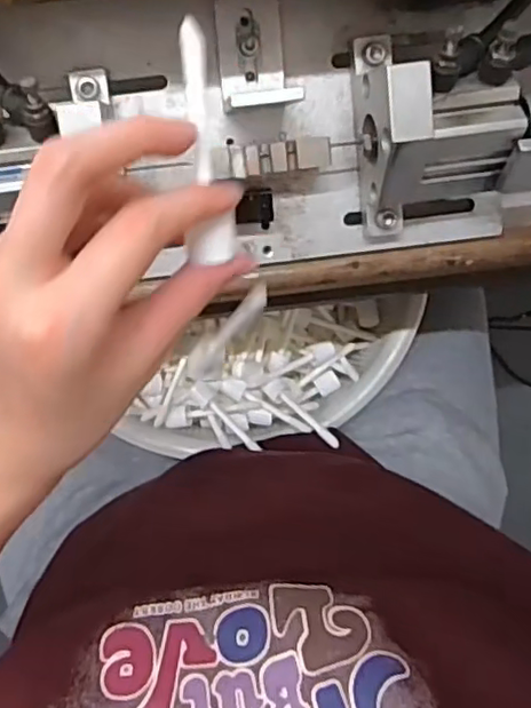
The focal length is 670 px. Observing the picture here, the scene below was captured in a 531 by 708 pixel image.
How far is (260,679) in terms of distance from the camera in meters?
0.261

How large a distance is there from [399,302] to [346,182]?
24.0 centimetres

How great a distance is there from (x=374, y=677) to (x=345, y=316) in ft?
1.404

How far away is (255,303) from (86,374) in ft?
0.652

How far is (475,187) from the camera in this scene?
0.367 metres

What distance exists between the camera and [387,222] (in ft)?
1.257

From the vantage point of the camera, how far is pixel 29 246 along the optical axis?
0.617 feet

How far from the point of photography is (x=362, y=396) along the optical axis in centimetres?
58.8

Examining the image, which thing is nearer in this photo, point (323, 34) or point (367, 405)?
point (323, 34)

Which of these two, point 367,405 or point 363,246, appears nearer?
point 363,246

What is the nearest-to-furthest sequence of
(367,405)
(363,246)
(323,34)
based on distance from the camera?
(323,34) < (363,246) < (367,405)

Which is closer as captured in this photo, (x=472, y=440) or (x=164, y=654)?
(x=164, y=654)

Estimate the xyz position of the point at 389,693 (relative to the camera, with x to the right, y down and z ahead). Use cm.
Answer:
(3.9, 10.9, 24.0)

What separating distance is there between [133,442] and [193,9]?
1.138 ft

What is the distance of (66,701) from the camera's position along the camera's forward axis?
0.249 metres

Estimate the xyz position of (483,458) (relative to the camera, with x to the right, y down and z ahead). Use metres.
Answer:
(0.175, 0.081, 0.582)

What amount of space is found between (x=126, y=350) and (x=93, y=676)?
0.417 ft

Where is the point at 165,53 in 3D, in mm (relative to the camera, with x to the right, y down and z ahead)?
(-55, -168, 353)

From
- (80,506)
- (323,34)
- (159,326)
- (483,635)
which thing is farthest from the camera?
(80,506)

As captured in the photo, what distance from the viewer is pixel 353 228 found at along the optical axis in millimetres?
399

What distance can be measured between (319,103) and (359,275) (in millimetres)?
106

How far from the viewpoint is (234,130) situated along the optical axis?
37.1 centimetres

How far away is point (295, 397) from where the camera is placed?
1.944ft
